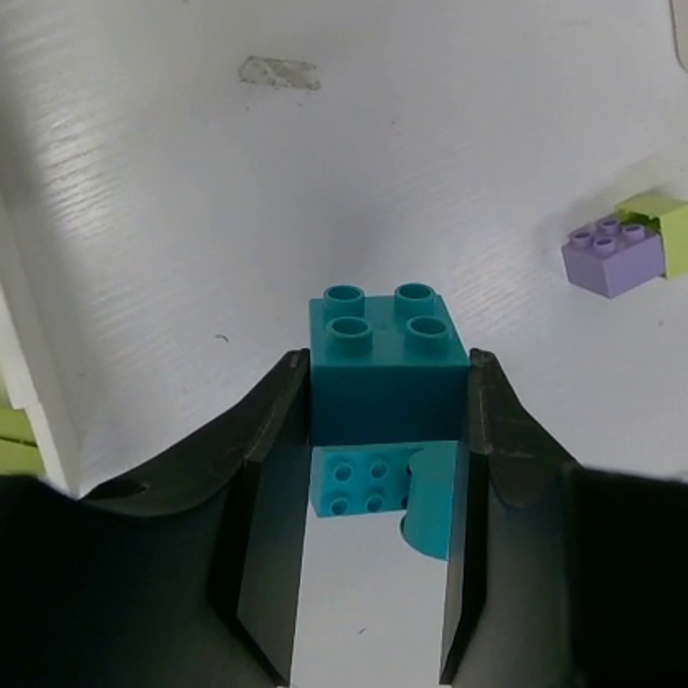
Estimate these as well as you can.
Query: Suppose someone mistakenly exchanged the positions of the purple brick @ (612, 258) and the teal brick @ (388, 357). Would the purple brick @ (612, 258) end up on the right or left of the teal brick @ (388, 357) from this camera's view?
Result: left
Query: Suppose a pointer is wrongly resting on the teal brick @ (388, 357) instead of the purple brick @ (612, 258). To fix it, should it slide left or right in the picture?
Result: right
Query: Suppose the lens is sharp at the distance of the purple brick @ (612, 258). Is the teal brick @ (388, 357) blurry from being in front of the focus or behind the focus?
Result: in front of the focus
